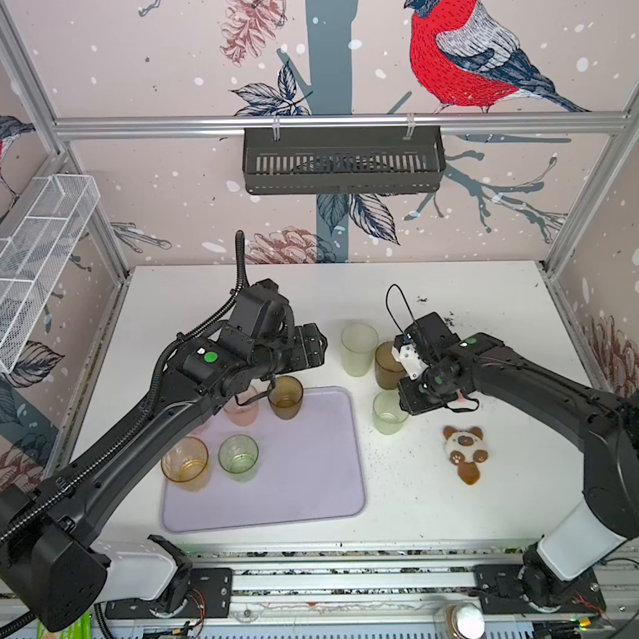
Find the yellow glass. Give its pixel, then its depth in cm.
(185, 461), 87.7 cm
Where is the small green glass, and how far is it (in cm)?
(237, 453), 88.5 cm
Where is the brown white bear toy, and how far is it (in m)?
(466, 448), 0.876 m
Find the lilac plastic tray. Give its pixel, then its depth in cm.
(310, 465), 88.6 cm
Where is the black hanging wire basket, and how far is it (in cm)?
(410, 160), 95.2 cm
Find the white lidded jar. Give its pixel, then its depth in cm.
(466, 623), 62.4 cm
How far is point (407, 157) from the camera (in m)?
0.95
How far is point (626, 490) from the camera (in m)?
0.45
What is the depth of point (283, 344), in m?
0.66
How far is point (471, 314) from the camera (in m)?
1.12
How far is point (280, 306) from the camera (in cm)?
58.0
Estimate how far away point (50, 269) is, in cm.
79.8
